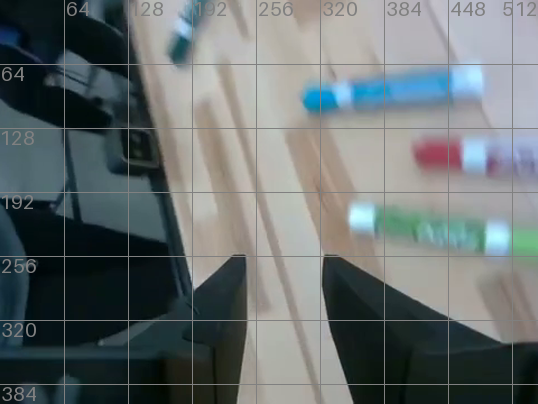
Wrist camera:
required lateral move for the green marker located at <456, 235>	right
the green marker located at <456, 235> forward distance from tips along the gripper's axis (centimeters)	10
